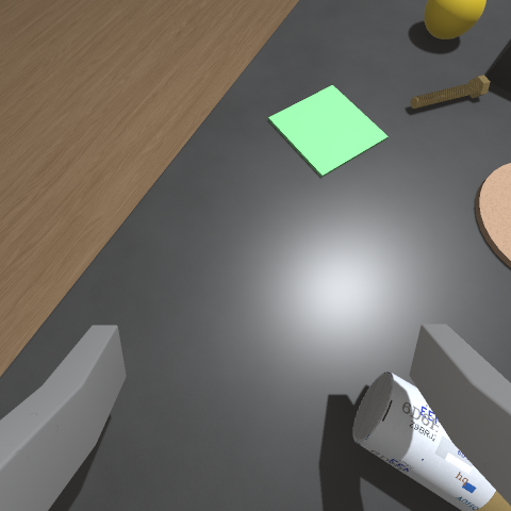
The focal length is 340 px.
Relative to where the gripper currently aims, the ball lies 14.2 cm right and 14.3 cm up.
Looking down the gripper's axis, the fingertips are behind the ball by 19.1 cm.
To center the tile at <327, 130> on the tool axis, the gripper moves 4.7 cm right and 6.8 cm up.
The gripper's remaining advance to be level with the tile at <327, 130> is 14.2 cm.
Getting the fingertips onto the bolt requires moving 14.9 cm right, 9.4 cm up and 16.3 cm forward.
